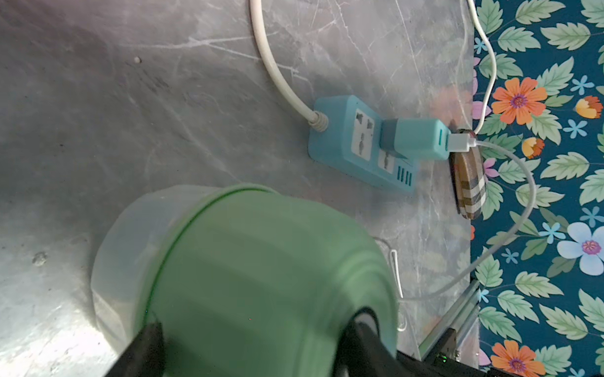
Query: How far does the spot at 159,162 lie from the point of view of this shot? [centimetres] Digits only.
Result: 16.3
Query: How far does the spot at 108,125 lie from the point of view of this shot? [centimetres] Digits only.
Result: 14.0
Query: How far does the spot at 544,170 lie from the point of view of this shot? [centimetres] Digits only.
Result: 70.5
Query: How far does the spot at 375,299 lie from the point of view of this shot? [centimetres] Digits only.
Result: 10.7
